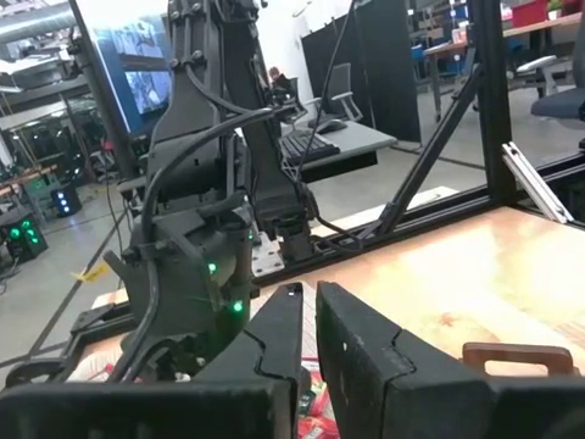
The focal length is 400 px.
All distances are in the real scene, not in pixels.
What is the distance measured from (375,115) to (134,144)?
12.315 feet

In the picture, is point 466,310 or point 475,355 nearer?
point 475,355

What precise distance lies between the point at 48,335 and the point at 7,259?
2.056 metres

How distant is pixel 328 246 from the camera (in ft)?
2.165

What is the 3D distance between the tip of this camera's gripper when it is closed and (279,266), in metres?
0.526

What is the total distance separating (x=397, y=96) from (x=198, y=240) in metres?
4.141

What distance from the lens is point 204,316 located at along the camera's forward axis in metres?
0.254

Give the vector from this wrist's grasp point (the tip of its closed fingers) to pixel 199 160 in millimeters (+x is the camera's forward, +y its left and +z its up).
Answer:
(195, 76, 66)

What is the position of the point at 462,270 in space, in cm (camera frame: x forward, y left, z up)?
(53.0, -22.2, -6.6)

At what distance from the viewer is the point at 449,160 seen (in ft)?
11.967

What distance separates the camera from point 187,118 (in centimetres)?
32.9

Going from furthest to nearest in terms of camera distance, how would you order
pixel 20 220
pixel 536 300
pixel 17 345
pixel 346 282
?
pixel 20 220 > pixel 17 345 > pixel 346 282 > pixel 536 300

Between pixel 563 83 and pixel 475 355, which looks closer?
pixel 475 355

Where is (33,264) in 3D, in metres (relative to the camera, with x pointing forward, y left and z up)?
(4.007, 2.770, -0.475)

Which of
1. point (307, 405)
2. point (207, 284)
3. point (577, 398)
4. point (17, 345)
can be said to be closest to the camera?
point (577, 398)

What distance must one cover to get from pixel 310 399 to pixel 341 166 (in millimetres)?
786

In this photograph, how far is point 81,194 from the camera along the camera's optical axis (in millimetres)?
5145

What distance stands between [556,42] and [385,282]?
147.83 inches

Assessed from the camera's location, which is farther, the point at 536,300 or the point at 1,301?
the point at 1,301

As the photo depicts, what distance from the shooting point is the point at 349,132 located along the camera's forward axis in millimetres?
1313

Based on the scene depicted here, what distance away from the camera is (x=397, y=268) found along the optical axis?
1.882 feet

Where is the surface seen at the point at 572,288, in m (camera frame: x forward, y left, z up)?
(0.446, -0.304, -0.075)

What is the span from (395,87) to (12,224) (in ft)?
13.922

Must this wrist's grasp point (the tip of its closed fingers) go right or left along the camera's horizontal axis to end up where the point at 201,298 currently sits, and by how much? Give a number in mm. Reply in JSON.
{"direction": "left", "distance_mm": 62}

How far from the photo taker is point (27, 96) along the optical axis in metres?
4.462

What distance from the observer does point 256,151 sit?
0.566 meters

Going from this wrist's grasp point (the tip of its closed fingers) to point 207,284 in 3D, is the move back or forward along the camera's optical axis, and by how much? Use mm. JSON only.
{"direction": "forward", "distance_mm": 142}
